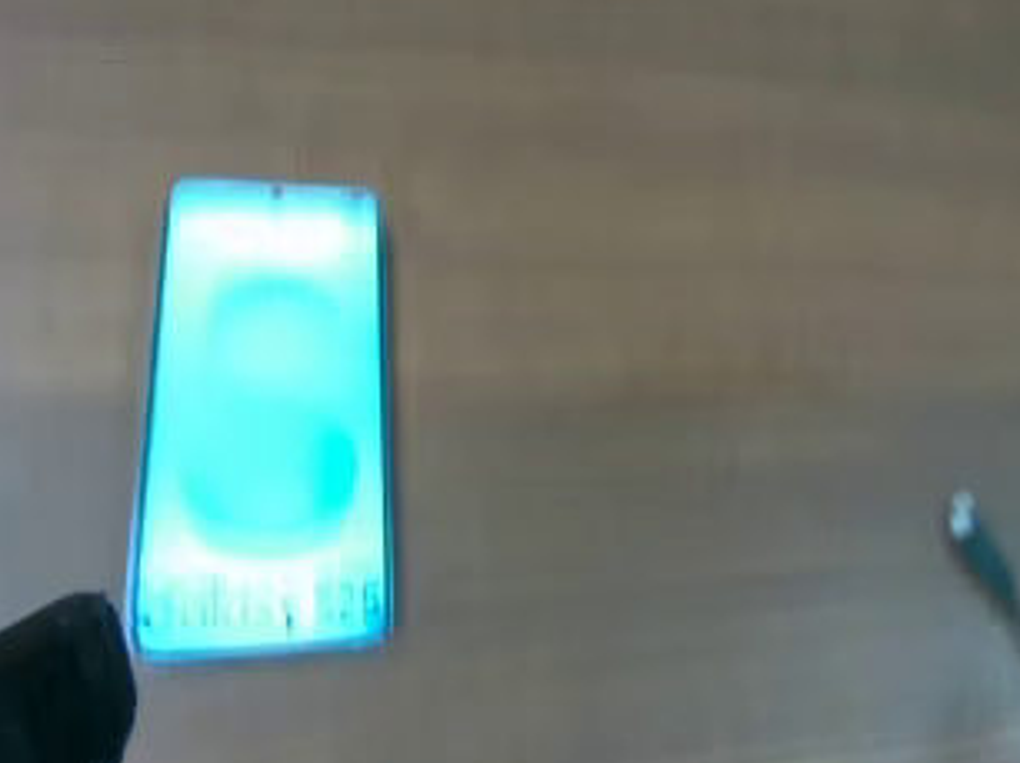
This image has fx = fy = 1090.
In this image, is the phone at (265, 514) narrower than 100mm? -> yes
